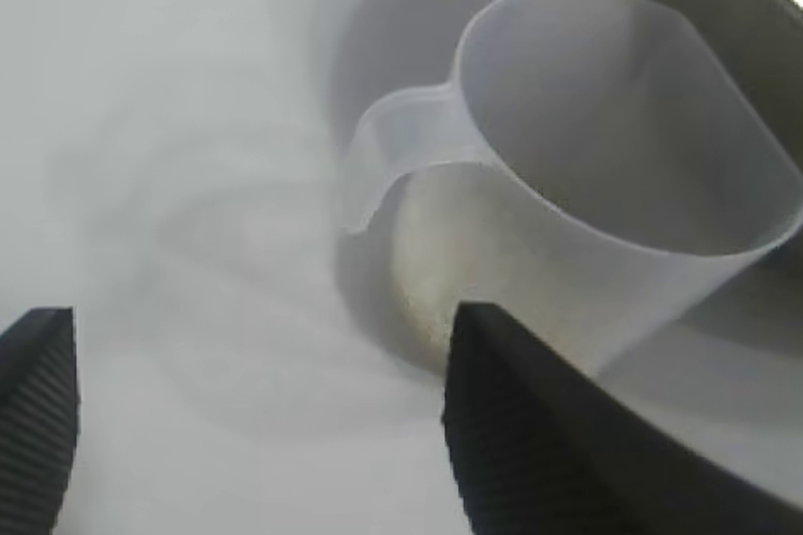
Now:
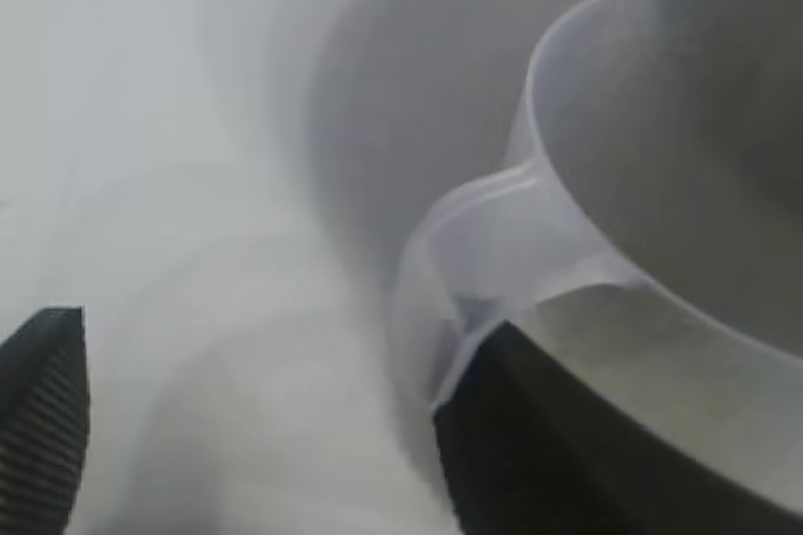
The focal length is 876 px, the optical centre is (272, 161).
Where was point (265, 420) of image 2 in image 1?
[249, 248]
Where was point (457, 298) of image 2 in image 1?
[385, 159]
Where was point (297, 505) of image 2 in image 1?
[258, 306]
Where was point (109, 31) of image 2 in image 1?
out of view
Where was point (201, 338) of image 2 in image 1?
[215, 185]
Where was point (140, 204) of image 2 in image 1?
[191, 82]
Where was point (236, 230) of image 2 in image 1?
[259, 116]
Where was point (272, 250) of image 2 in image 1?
[283, 137]
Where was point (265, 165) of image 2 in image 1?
[293, 75]
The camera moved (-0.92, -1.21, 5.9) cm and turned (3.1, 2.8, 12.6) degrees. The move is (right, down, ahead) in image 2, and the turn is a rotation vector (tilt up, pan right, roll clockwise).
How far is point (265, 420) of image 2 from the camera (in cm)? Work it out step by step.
Match in image 1: (249, 248)
Lens distortion: small
With the camera's turn undone = (249, 248) rotated by (-3.1, -2.8, -12.6) degrees = (231, 304)
Shift in y = 304 - 420 = -116 px
Pixels from centre = 304 - 161 = 143 px
Depth = (focal length * move down - pixels from centre * move ahead) / shift = (876 * (-1.21) - 143 * 5.9) / (-116) = (-1059.96 - 843.7) / (-116) = -1903.66 / (-116) = 16.4 cm
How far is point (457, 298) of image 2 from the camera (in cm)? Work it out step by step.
Match in image 1: (385, 159)
Lens distortion: small
With the camera's turn undone = (385, 159) rotated by (-3.1, -2.8, -12.6) degrees = (344, 186)
Shift in x = 344 - 457 = -113 px
Pixels from centre = 344 - 272 = 72 px
Depth = (focal length * move right - pixels from centre * move ahead) / shift = (876 * (-0.92) - 72 * 5.9) / (-113) = (-805.92 - 424.8) / (-113) = -1230.72 / (-113) = 10.9 cm
